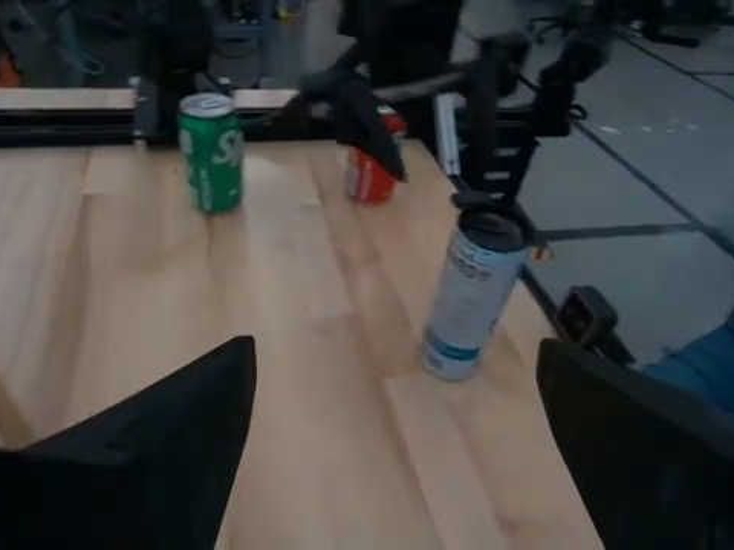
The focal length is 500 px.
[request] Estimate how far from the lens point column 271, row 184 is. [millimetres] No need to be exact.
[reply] 648
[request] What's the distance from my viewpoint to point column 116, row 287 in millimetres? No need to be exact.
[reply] 480
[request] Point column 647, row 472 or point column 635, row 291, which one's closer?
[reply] point column 647, row 472
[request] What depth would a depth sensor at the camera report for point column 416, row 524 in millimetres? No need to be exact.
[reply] 347
